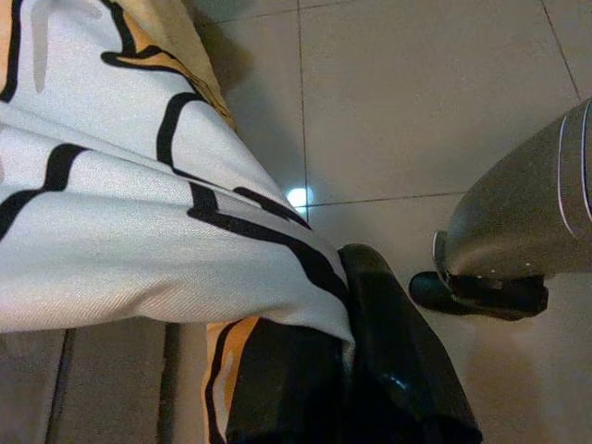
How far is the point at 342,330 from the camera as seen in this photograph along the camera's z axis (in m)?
0.062

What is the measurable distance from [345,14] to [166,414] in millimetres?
888

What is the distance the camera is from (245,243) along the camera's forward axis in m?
0.064

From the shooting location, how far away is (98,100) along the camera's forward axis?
0.106 meters

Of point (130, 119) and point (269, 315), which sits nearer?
point (269, 315)

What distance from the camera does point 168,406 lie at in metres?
0.617

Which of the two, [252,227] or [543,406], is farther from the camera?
[543,406]

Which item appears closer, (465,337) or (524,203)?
(524,203)

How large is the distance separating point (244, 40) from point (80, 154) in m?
0.897

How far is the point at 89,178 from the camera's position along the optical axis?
77 mm

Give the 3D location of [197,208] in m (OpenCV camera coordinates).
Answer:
(-0.019, -0.003, 0.069)

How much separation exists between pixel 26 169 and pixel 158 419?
645 millimetres

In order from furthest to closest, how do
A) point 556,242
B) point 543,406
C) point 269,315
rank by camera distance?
point 543,406, point 556,242, point 269,315

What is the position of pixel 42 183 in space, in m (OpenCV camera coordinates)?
(-0.054, -0.009, 0.078)

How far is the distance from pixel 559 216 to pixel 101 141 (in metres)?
0.224

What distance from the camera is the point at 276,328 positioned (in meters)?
0.062

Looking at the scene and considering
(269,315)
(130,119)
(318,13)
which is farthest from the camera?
(318,13)

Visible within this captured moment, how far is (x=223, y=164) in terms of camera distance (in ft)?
0.295

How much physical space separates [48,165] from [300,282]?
61mm

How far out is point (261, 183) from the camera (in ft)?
0.286

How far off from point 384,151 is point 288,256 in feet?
2.297

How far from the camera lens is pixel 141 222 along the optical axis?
0.067 m

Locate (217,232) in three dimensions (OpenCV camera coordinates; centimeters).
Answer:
(-1.4, 0.1, 6.5)
